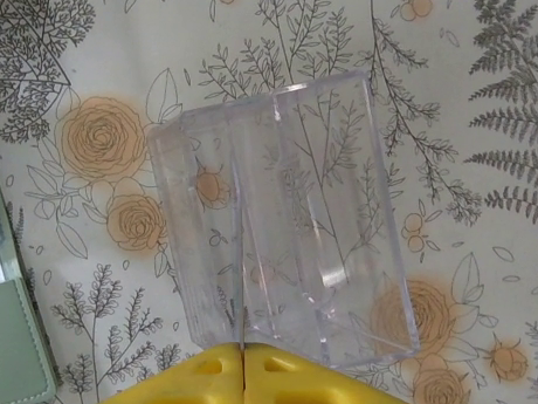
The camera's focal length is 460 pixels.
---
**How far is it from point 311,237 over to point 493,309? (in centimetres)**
Close to 10.1 cm.

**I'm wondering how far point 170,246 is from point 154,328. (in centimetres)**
Somewhere around 4.0 cm.

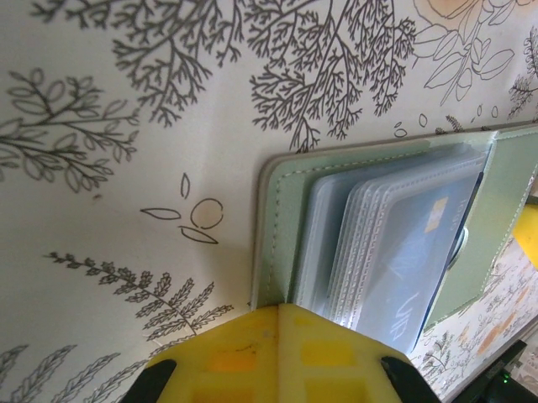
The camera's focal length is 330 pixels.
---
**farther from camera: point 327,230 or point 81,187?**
The farther one is point 327,230.

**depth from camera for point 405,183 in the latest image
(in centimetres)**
It's roughly 7.7 cm from the lens.

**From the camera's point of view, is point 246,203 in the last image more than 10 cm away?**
No.

